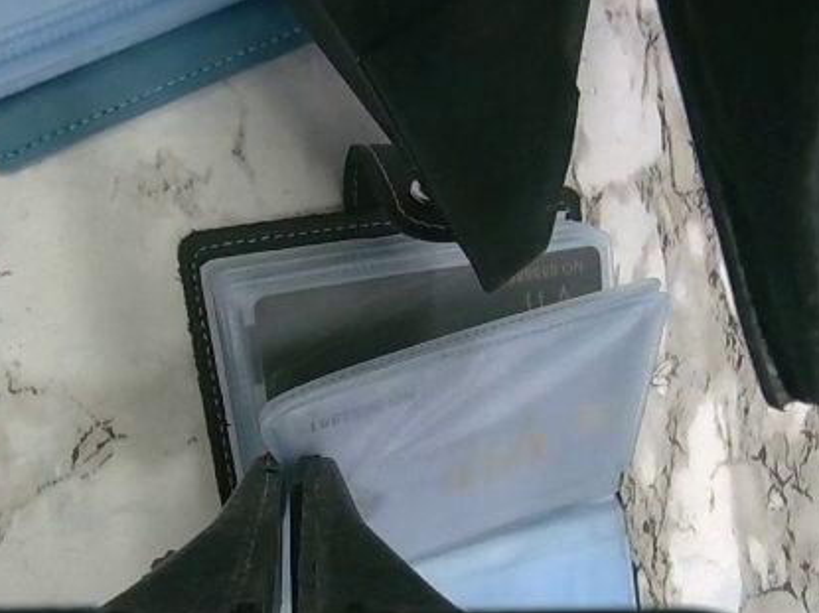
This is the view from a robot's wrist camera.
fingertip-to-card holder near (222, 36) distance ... 10.1 cm
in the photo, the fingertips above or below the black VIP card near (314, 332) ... below
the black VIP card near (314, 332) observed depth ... 16.6 cm
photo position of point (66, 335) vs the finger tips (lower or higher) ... higher
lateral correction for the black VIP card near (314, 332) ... right 0.2 cm
